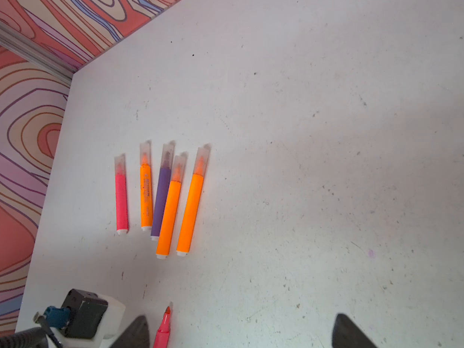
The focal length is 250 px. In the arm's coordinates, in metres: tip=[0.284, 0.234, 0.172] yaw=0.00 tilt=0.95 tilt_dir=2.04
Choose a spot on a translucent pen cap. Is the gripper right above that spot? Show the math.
Translucent pen cap: pixel (202, 154)
Going straight down, the gripper lands at: (330, 300)
Offset right in the picture ≈ -0.141 m
Offset up in the picture ≈ 0.166 m
Picture right, in the arm's axes = (cos(yaw), sin(yaw)) = (cos(0.00), sin(0.00)) = (1.000, 0.000)
Picture up, in the arm's axes = (-sin(yaw), cos(yaw)) = (0.000, 1.000)
Move = offset right · picture right + offset up · picture up = -0.141 · (1.000, 0.000) + 0.166 · (0.000, 1.000) = (-0.141, 0.166) m
New position = tip + move = (0.284, 0.234) + (-0.141, 0.166) = (0.143, 0.400) m
Distance to move = √((-0.141)² + 0.166²) = 0.218 m
Lined up (within 0.02 m)? 0.218 ≥ 0.02, so no
